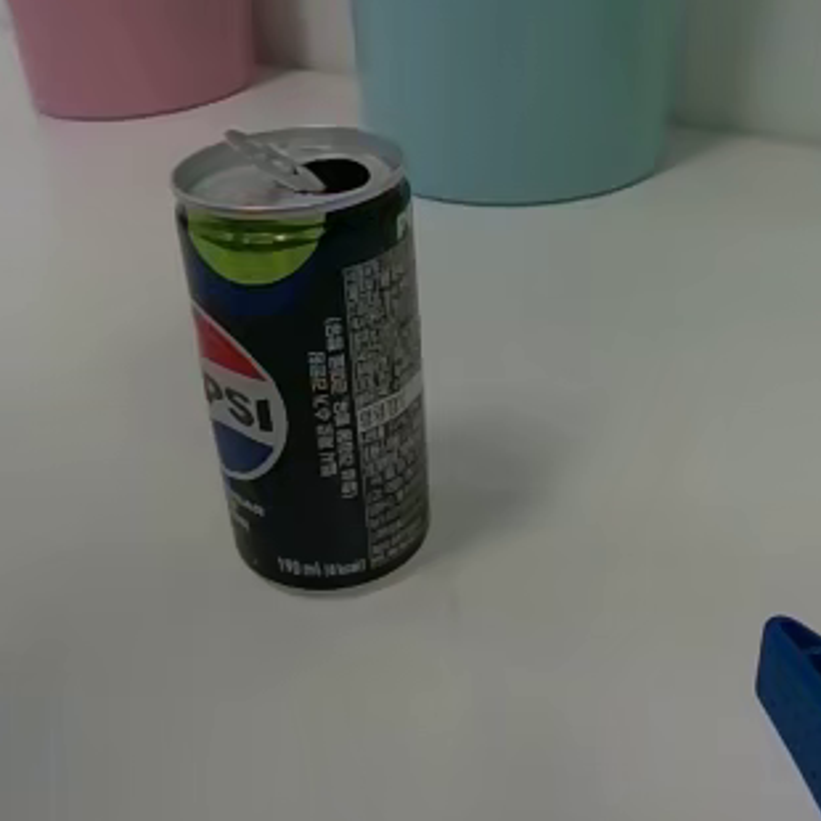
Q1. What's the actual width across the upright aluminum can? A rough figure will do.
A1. 5cm.

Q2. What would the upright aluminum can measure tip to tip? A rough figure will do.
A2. 11cm.

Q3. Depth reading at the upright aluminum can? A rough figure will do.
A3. 23cm.

